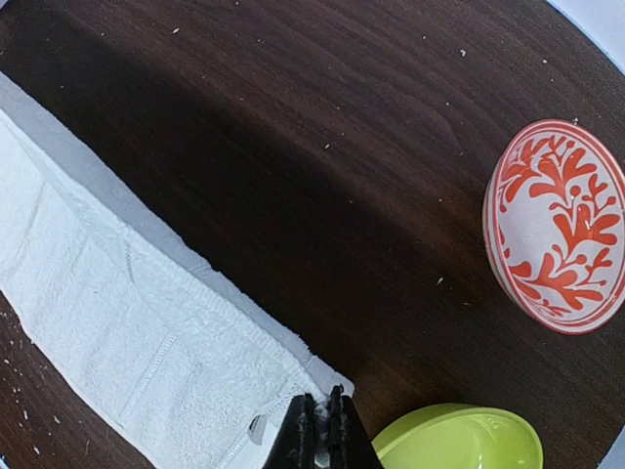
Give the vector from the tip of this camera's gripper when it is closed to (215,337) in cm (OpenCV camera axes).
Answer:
(-5.7, 0.3, 7.6)

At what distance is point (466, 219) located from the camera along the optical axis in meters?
0.194

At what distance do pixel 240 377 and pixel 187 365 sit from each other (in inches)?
1.47

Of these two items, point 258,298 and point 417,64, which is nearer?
point 258,298

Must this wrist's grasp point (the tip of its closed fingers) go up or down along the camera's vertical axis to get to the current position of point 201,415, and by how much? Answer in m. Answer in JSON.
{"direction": "down", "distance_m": 0.057}

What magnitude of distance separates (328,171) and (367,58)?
3.58 inches

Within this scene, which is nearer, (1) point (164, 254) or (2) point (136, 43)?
(1) point (164, 254)

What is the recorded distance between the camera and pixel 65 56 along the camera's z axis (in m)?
0.211

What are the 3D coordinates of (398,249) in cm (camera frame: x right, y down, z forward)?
(4.8, 1.0, 19.1)

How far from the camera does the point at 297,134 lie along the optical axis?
0.200 metres

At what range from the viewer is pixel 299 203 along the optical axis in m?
0.194

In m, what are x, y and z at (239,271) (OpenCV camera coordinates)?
(-0.045, 0.022, 0.188)

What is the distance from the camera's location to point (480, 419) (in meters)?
0.151

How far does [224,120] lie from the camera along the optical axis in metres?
0.201

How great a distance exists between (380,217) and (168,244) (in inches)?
4.99

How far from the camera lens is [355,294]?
18.7 cm

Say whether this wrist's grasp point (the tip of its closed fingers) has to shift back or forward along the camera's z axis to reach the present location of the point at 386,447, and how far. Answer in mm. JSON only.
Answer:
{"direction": "forward", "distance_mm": 35}

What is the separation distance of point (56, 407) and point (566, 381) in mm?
383

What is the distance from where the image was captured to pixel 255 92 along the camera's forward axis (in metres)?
0.204

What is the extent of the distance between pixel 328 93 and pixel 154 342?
193mm

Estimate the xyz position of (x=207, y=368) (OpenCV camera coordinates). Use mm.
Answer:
(-64, 80, 176)

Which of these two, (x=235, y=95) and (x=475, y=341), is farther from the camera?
(x=235, y=95)

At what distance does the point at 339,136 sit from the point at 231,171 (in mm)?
70

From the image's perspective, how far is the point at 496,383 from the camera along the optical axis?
17.9 cm

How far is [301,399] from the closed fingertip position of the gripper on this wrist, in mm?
11
